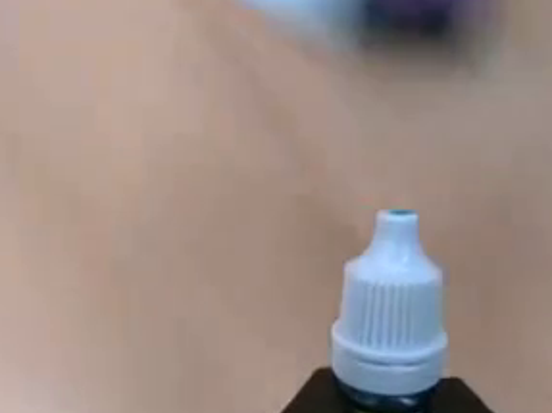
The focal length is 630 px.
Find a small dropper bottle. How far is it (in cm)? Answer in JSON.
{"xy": [385, 360], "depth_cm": 9.0}
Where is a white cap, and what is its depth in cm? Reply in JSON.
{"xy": [389, 304], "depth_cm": 9.0}
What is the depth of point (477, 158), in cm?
12.4
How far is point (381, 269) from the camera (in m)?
0.092
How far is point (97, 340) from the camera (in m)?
0.151
